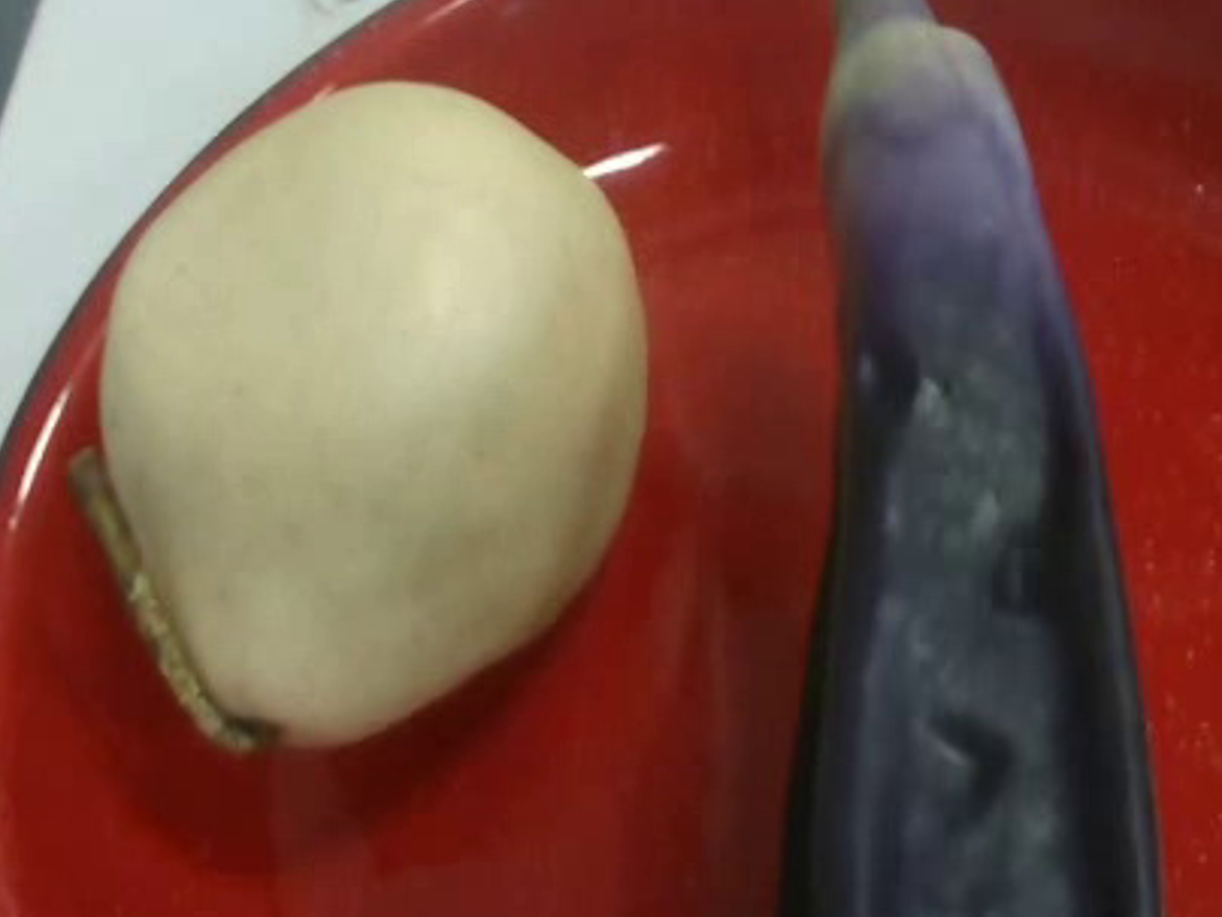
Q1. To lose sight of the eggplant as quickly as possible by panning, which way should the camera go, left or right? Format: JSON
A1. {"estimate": "left"}

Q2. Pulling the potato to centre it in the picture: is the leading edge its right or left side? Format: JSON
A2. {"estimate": "right"}

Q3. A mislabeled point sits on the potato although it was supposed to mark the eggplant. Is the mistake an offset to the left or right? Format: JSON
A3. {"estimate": "left"}

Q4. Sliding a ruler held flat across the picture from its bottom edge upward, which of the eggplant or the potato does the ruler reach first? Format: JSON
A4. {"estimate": "the eggplant"}

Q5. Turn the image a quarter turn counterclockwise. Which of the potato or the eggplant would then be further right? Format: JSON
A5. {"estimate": "the eggplant"}

